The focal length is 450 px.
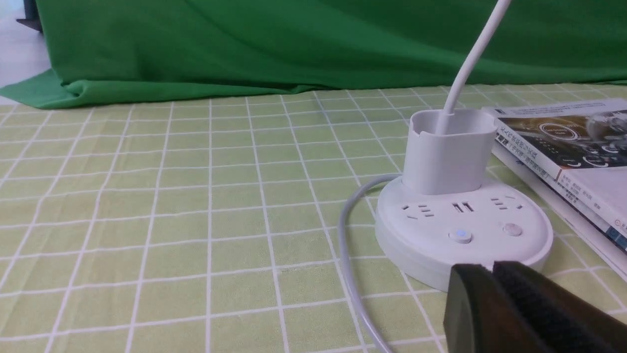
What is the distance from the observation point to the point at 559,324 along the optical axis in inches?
3.46

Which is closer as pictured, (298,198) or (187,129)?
(298,198)

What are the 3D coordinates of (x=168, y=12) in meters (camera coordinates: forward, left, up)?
(0.596, 0.189, 0.215)

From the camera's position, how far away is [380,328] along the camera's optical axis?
11.54 inches

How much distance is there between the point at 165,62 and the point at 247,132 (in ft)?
0.62

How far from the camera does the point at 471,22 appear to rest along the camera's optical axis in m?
0.64

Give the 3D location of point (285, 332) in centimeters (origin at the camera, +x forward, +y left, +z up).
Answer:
(29.1, 1.8, -10.1)

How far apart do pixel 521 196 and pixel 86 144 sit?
1.470ft

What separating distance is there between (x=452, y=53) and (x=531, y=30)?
116mm

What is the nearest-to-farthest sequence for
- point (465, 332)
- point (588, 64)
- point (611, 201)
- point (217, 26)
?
point (465, 332)
point (611, 201)
point (217, 26)
point (588, 64)

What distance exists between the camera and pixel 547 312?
0.09m

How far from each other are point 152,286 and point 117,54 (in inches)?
15.76

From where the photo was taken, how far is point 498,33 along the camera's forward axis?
2.128 feet

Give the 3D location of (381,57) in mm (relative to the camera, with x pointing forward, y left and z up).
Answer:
(631, -95, 167)

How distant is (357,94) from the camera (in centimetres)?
63.3

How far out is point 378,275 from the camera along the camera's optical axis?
33.4 centimetres

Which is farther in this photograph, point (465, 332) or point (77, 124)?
point (77, 124)

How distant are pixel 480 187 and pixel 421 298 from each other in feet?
0.40

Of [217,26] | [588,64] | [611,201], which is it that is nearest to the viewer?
[611,201]

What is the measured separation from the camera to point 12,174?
45.1cm

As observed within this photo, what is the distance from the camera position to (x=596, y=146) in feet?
1.46

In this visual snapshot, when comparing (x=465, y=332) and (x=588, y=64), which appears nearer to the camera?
(x=465, y=332)

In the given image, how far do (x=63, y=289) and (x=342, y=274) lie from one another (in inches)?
7.87
